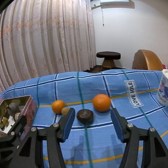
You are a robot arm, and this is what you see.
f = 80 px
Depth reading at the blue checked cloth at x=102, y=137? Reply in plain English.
Roughly 129 mm from the viewpoint.
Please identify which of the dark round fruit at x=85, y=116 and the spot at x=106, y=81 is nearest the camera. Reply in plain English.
Should be the dark round fruit at x=85, y=116.
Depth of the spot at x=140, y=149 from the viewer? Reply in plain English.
The camera is 82 mm from the spot at x=140, y=149.
